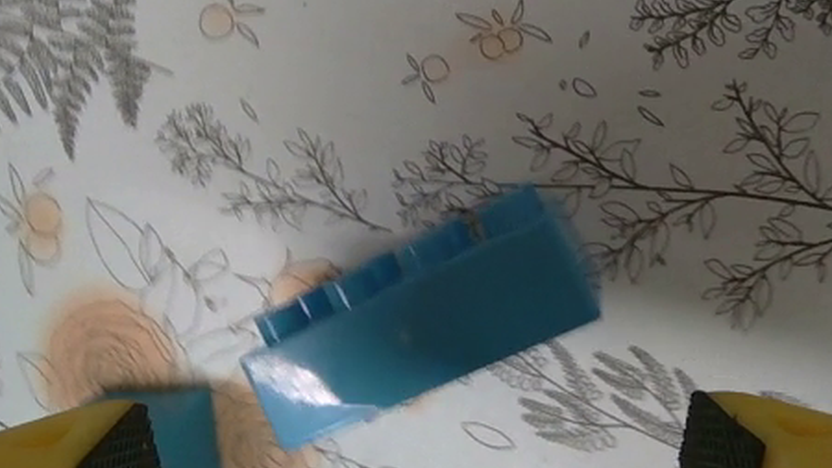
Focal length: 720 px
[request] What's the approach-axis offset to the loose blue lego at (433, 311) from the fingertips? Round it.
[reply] Estimated 0.03 m.
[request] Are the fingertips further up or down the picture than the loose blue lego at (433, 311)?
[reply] In the picture, the fingertips appear further down.
